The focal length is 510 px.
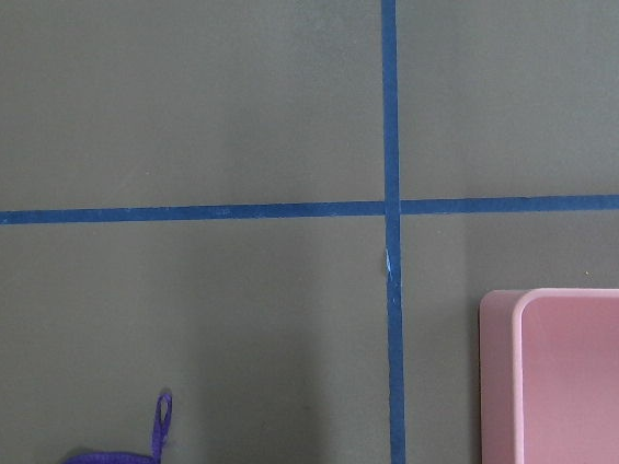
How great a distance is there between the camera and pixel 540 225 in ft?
1.140

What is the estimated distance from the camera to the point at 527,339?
34.2 cm

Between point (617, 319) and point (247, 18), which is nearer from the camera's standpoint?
point (617, 319)

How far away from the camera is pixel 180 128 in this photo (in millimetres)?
369

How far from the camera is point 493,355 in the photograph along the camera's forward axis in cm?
29.9

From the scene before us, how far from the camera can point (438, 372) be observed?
1.148 ft

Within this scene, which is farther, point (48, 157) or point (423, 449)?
point (48, 157)

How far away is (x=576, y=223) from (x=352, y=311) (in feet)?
0.533

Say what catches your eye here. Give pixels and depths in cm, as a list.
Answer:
- pink tray (569, 393): 34.0 cm

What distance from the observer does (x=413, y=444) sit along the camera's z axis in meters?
0.350

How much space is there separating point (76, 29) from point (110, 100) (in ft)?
0.205

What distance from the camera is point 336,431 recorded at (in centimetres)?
35.4

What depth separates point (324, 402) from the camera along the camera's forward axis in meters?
0.355

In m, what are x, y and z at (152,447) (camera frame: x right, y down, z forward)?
(-0.112, 0.154, 0.362)

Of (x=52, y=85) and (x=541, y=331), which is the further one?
(x=52, y=85)

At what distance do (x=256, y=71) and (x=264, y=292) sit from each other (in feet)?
0.526

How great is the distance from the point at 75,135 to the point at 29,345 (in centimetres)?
16.1

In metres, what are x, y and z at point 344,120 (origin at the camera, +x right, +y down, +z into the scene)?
(0.025, -0.079, 0.360)
